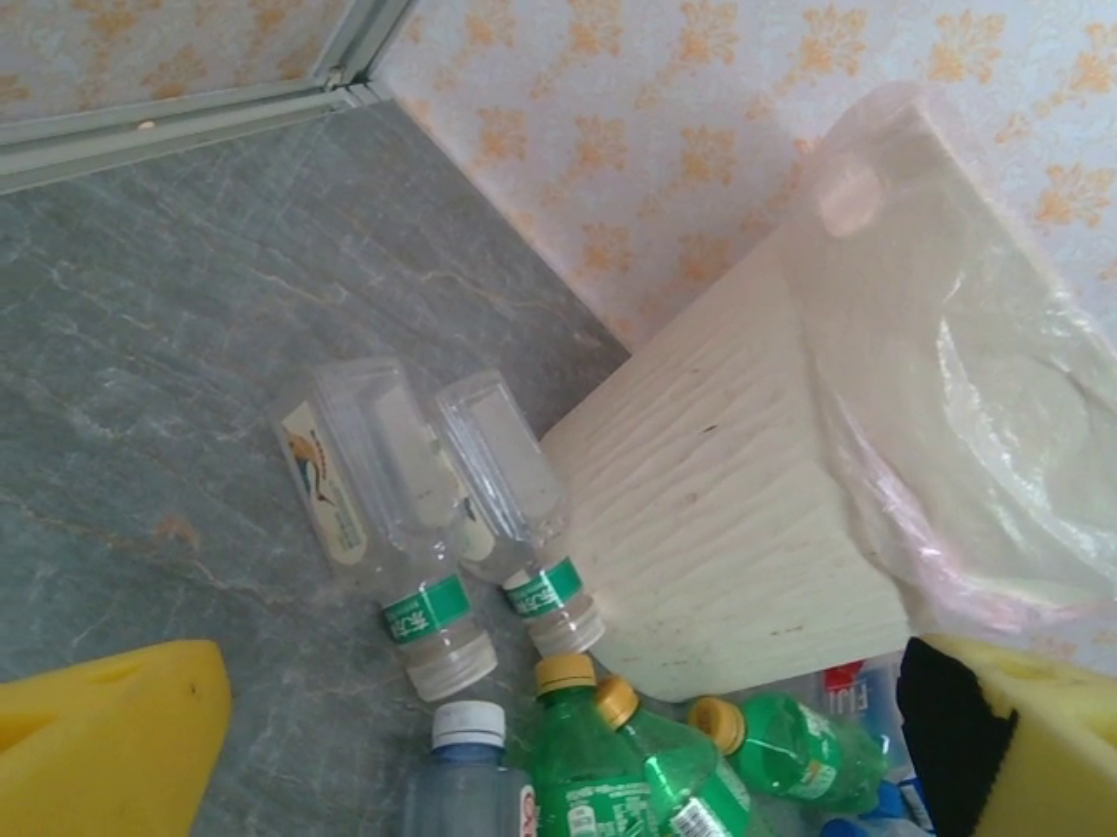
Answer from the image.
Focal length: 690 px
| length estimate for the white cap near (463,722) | 1.2 in |
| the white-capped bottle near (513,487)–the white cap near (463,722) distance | 4.8 in |
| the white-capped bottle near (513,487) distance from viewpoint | 14.6 in |
